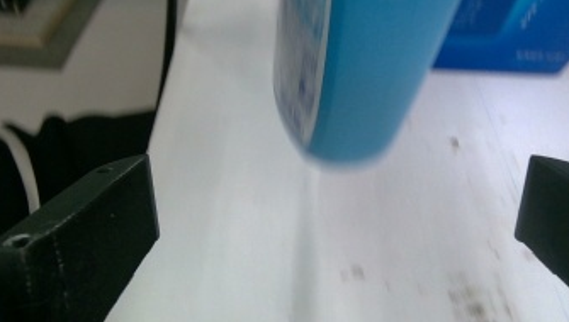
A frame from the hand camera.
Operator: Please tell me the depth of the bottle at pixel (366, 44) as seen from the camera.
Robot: 11.2 centimeters.
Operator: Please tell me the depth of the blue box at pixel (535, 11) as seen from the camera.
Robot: 28.8 centimeters.
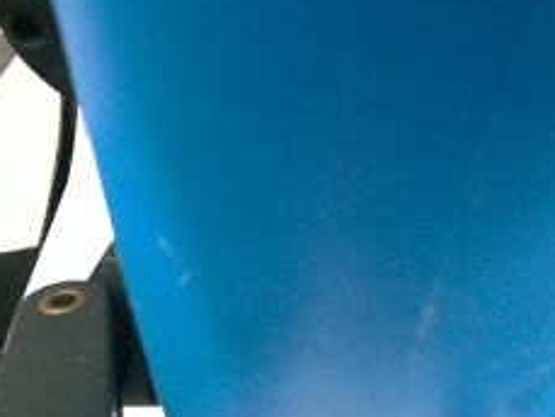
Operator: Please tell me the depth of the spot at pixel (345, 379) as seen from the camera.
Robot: 6.3 centimeters.
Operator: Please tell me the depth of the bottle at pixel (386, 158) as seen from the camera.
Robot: 4.2 centimeters.
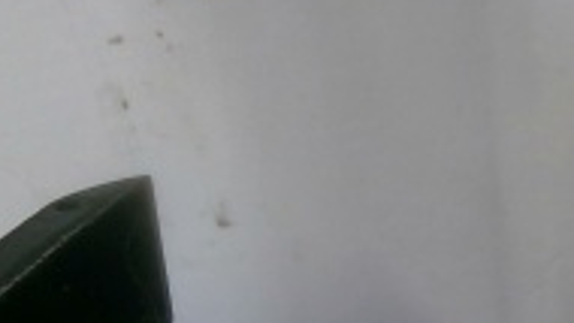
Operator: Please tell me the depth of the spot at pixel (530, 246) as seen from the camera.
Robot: 29.8 centimeters.
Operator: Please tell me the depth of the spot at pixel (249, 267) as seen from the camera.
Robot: 35.1 centimeters.
